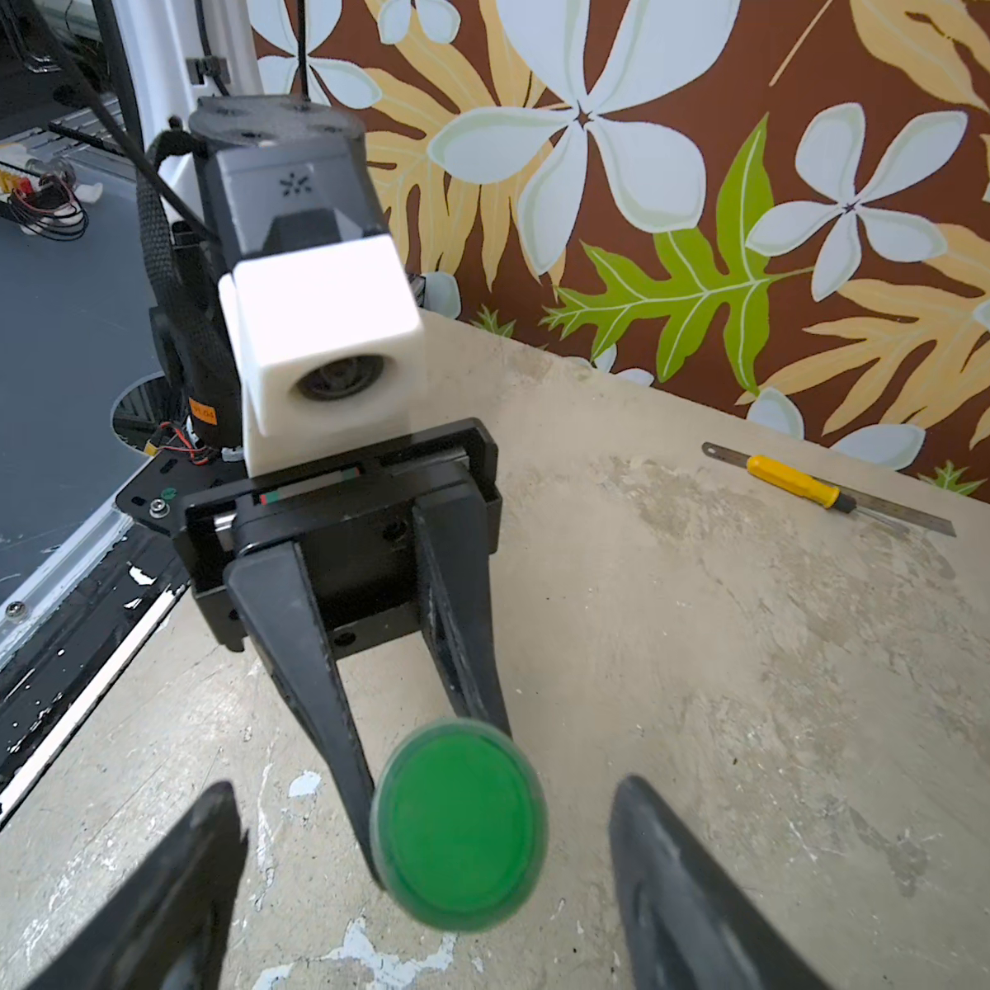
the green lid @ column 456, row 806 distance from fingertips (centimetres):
1.2
